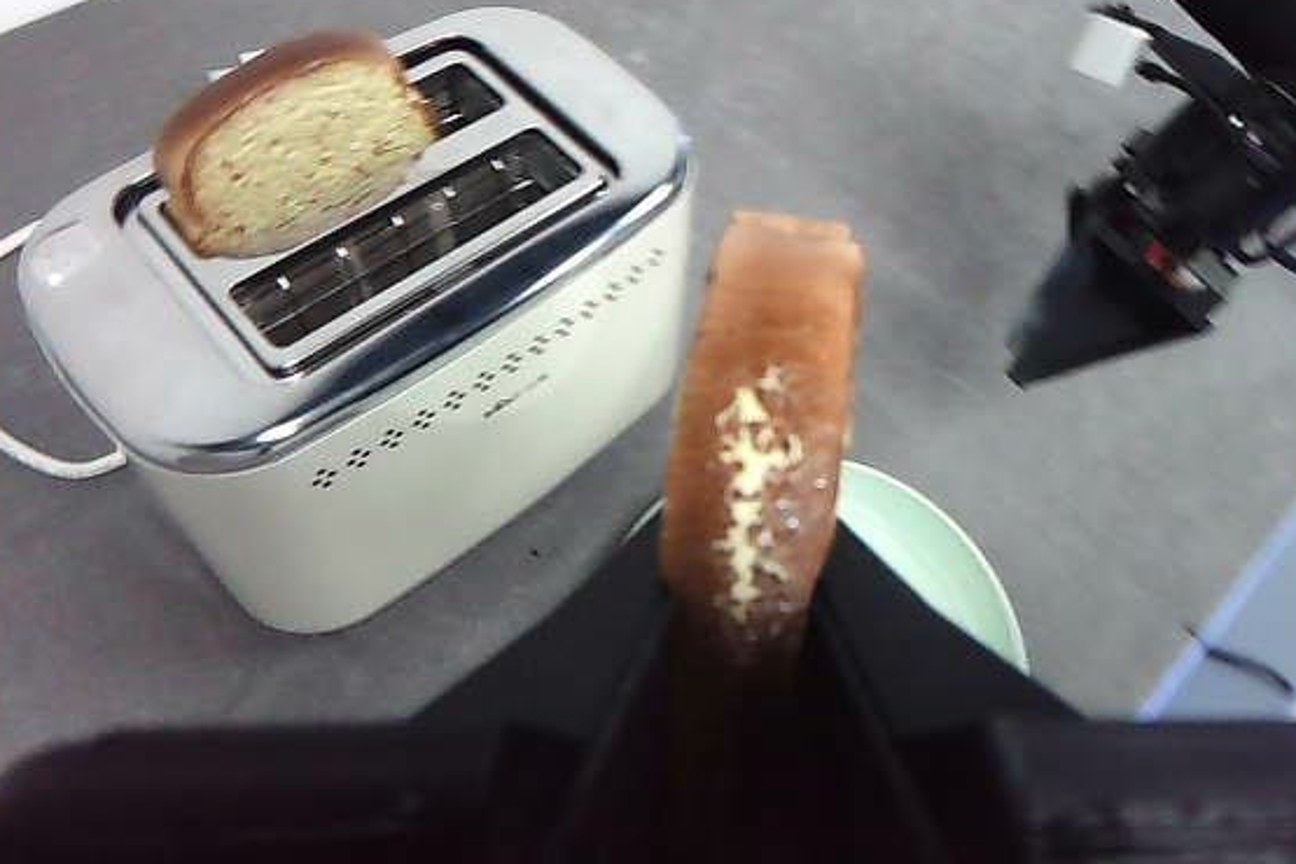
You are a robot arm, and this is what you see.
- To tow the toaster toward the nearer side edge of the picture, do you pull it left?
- Yes.
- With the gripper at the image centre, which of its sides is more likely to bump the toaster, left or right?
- Left.
